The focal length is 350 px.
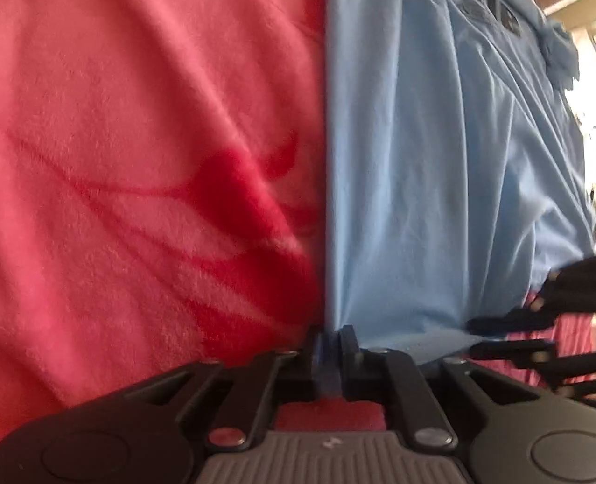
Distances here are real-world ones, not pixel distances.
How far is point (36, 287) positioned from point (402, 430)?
126 mm

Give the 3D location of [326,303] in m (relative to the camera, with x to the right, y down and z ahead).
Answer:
(0.012, 0.027, 0.153)

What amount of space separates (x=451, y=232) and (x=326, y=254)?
0.258 feet

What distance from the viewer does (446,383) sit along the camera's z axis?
0.252ft

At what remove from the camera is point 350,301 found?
0.508 feet

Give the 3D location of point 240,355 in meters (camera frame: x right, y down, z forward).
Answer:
(-0.025, 0.048, 0.143)

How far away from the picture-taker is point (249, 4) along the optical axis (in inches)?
6.05

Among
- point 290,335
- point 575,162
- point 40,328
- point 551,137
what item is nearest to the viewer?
point 40,328

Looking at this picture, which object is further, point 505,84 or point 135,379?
point 505,84

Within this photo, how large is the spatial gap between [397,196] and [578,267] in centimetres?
14.2

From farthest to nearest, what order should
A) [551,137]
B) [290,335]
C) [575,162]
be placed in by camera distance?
[575,162], [551,137], [290,335]

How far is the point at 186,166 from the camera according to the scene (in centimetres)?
13.6

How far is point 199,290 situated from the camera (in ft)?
0.448

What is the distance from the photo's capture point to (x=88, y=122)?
11.6 cm

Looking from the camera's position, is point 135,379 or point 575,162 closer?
point 135,379

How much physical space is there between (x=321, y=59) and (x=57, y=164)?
0.472 ft

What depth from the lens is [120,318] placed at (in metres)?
0.120

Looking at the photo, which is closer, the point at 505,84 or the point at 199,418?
the point at 199,418

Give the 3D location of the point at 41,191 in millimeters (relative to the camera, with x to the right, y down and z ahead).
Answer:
(-99, -20, 106)

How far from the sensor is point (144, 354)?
4.86 inches

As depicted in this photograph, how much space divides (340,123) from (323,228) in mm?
55

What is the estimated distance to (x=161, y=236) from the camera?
0.130 meters

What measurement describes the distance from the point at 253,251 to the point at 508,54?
0.334m
